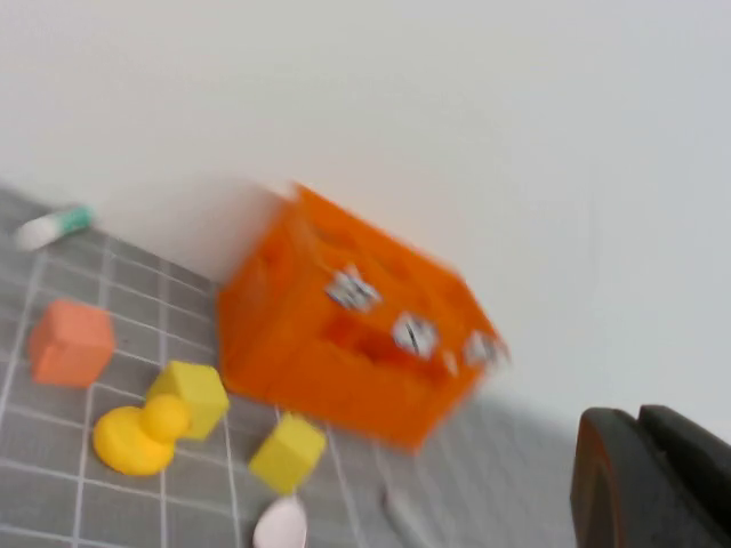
What is the distance between the camera and point (x=573, y=255)?
A: 24.2 centimeters
B: 42.0 centimeters
C: 73.1 centimeters
D: 127.2 centimeters
Answer: C: 73.1 centimeters
How far into the scene is point (x=594, y=151), counting from the camera?
A: 22.6 centimeters
B: 66.9 centimeters
C: 38.9 centimeters
Answer: B: 66.9 centimeters
When you look at this photo, can you tell me which of the two, point (x=51, y=266) or point (x=428, y=263), is positioned farther away from the camera that took it?
A: point (x=51, y=266)
B: point (x=428, y=263)
Answer: B: point (x=428, y=263)
Would you say point (x=666, y=143) is behind point (x=41, y=428), depth-wise, from the camera's view?
A: No
B: Yes
Answer: B: Yes
Give the 3D distance separating point (x=594, y=151) and point (x=41, y=428).
A: 33.5 centimeters
B: 53.2 centimeters
Answer: B: 53.2 centimeters
Estimate the distance from the camera to point (x=101, y=528).
A: 38.3 centimeters
B: 18.5 centimeters
Answer: A: 38.3 centimeters
